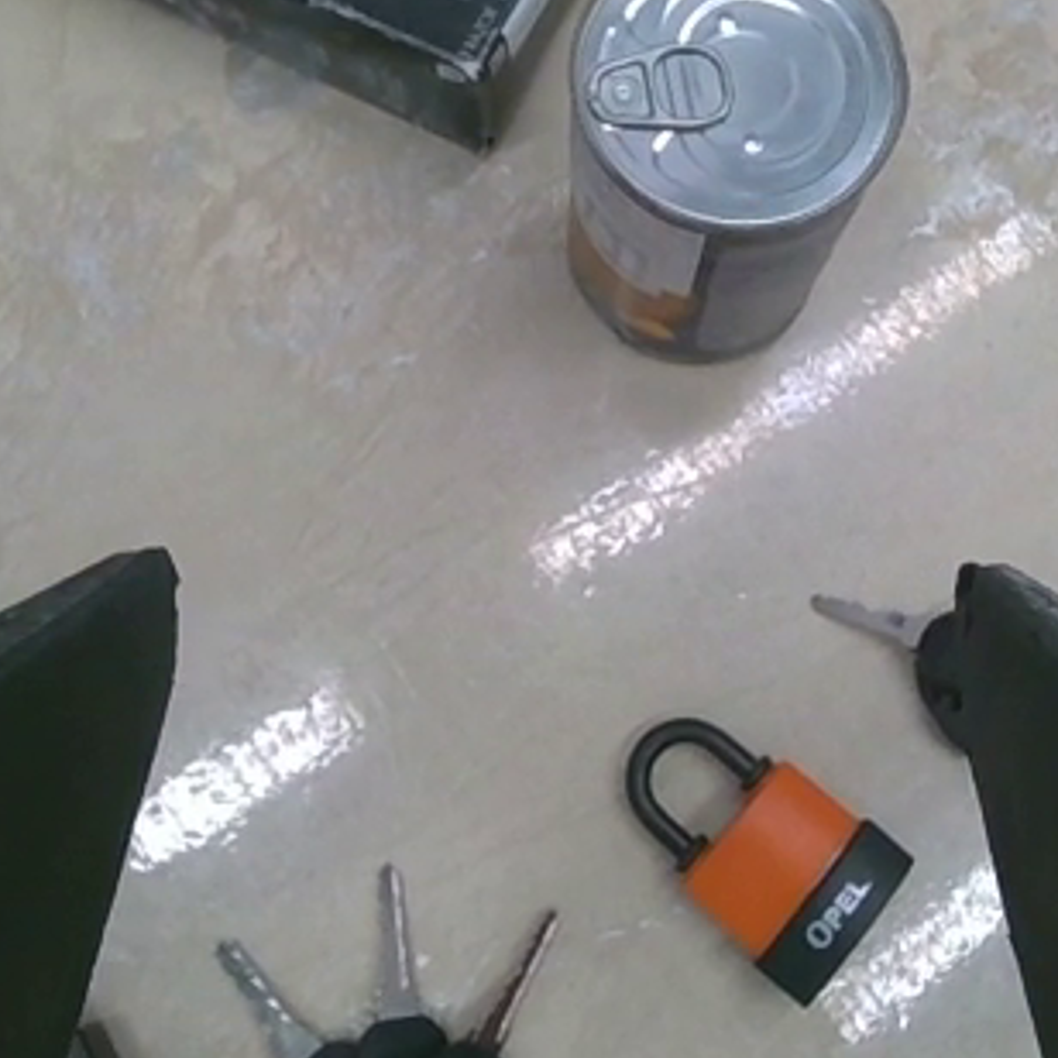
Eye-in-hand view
The tin can near (733,135) — depth? Use centimeters. Spell it out. It may not be in the frame, in which case answer "NOT_FOUND".
Answer: Twenty-nine centimetres.
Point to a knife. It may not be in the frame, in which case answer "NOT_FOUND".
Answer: NOT_FOUND
Where in the image can you see an orange padlock? It may not be in the frame, in which case answer "NOT_FOUND".
Answer: (784,867)
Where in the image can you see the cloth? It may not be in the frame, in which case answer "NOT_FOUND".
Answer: NOT_FOUND
Locate a single key with one point. It may not be in the frame, in which case answer "NOT_FOUND".
Answer: (881,623)
